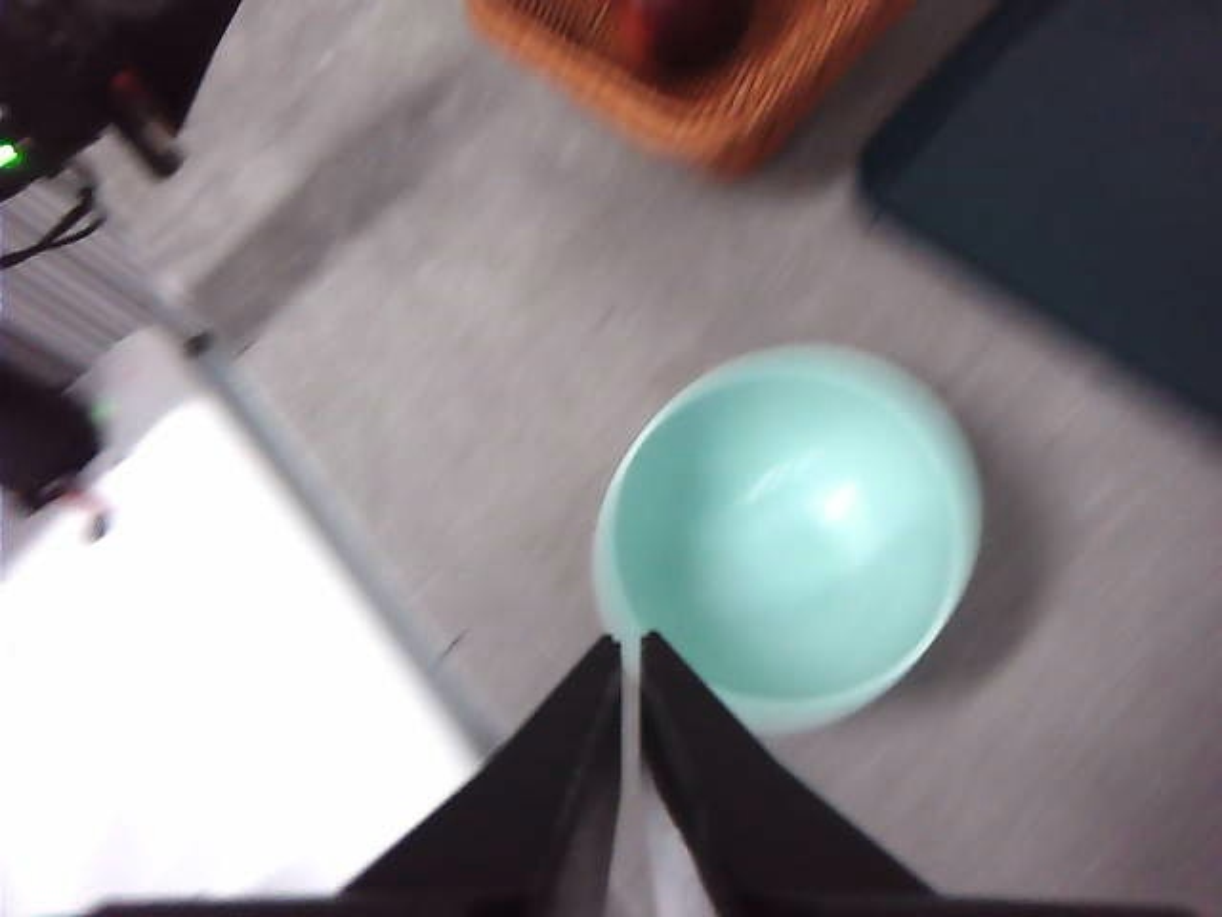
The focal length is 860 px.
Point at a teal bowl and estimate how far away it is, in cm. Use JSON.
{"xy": [791, 514], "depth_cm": 33.3}
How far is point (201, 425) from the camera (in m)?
0.457
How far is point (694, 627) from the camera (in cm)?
31.3
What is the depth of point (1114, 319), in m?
0.318
